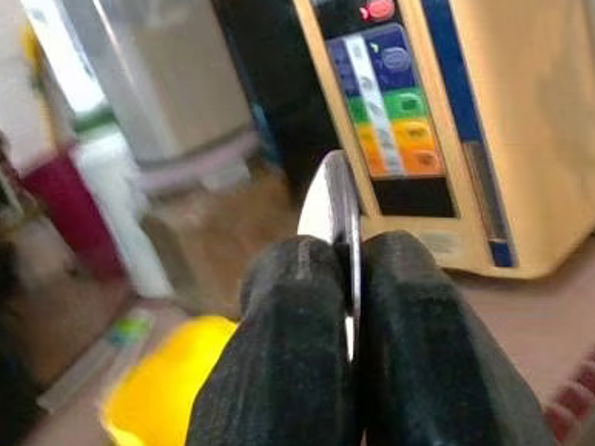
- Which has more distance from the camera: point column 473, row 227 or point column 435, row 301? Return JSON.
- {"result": "point column 473, row 227"}
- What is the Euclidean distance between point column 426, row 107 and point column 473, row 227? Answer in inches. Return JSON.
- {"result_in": 3.3}
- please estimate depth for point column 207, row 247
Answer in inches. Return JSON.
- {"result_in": 19.6}
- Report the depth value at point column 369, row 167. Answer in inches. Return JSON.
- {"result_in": 17.8}
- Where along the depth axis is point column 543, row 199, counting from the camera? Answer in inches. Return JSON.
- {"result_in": 15.3}
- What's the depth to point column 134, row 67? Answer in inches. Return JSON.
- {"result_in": 19.1}
